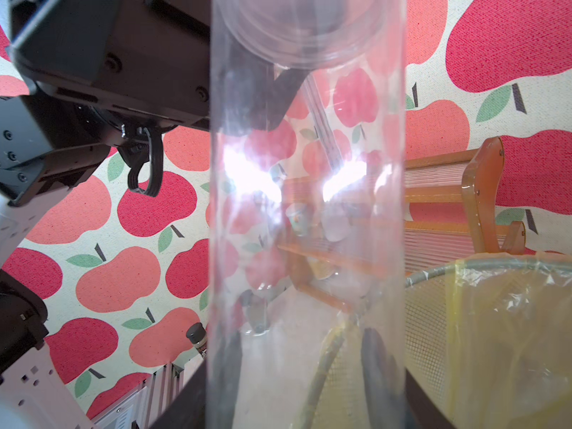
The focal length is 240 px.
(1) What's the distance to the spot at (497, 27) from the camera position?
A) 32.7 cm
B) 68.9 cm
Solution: A
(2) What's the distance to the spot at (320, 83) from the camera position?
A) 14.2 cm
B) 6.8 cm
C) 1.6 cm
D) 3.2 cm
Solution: B
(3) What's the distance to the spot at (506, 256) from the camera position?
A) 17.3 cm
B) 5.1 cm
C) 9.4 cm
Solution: A
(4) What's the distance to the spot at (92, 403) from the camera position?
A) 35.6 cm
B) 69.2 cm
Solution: B
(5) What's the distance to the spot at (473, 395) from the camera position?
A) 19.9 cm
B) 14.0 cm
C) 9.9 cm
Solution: A
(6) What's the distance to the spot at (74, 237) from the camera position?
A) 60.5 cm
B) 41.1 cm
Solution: A
